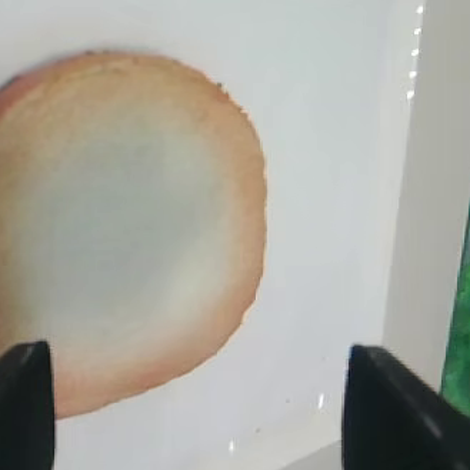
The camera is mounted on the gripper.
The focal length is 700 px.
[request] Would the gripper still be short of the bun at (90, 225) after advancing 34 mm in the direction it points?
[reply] Yes
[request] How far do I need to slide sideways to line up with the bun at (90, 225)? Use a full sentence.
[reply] Measured sideways from the fingers, the position of the bun at (90, 225) is 1.0 in to the left.
